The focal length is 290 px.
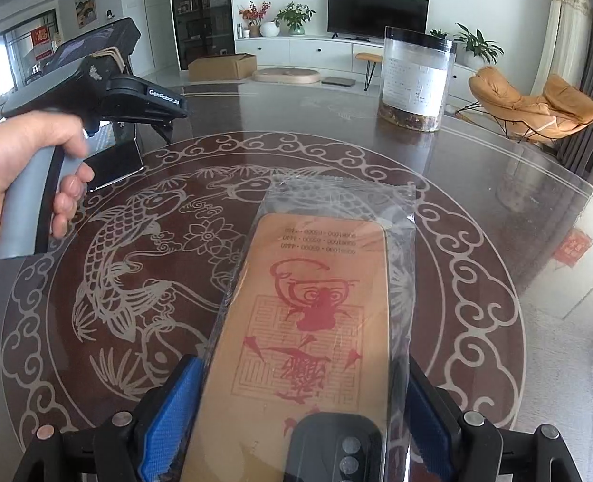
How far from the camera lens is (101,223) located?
0.19m

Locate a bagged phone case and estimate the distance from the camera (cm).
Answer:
(304, 360), 9.9 cm

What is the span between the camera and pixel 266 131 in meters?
0.28

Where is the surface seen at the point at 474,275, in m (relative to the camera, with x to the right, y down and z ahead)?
(0.108, 0.017, 0.153)

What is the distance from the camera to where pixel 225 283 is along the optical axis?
0.15 m

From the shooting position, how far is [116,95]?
14.9cm

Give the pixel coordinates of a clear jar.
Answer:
(416, 79)

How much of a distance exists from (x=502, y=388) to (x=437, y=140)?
0.883 ft

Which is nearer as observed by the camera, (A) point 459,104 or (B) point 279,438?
(B) point 279,438

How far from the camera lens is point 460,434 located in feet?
0.19

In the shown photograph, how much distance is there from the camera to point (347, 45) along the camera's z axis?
2141 millimetres

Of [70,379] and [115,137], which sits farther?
[115,137]

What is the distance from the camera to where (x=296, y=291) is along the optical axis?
0.12 meters

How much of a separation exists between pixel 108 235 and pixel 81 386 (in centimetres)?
11.2

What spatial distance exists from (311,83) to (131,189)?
7.933 ft

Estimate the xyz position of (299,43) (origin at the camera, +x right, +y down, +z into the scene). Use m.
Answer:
(0.031, -1.867, 2.292)

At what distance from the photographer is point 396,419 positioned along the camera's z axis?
83 mm

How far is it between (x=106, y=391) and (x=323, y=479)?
0.11m
